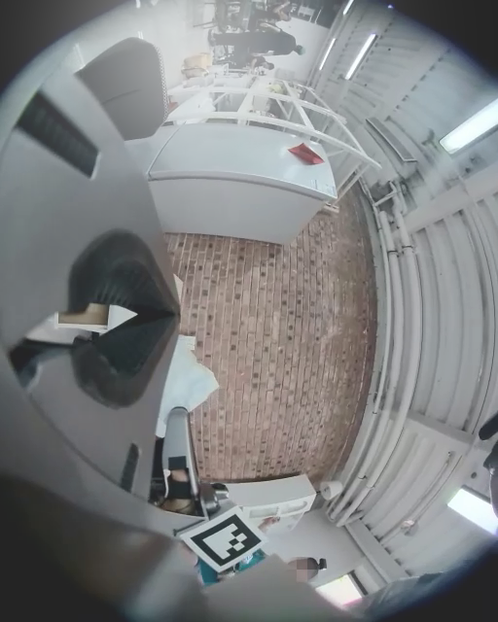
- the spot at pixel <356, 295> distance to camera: 45.5 inches
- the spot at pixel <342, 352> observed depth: 43.6 inches
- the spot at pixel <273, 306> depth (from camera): 41.2 inches
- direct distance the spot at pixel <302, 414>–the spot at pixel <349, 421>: 24.6 inches
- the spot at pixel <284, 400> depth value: 40.0 inches
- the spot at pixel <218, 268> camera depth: 39.6 inches
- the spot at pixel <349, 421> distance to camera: 43.2 inches
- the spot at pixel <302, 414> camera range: 40.6 inches
